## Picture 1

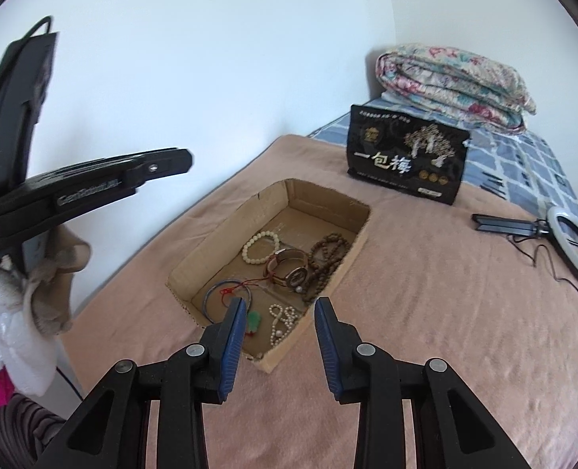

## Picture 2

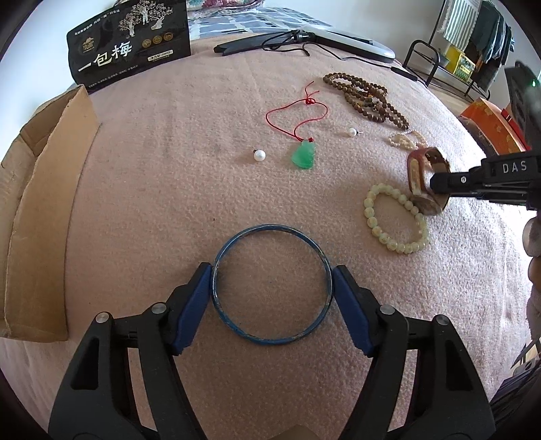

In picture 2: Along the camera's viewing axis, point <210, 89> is 0.206 meters out.
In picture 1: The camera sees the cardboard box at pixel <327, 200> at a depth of 0.379 meters.
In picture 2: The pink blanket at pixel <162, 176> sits 0.143 meters from the camera.
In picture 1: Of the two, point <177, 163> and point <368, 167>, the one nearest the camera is point <177, 163>.
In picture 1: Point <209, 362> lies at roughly 0.071 meters from the camera.
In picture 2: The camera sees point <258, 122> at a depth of 0.177 meters.
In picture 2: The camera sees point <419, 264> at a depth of 0.122 meters.
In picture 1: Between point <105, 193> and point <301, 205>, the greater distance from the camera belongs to point <301, 205>.
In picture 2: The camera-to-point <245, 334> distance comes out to 0.097 meters.
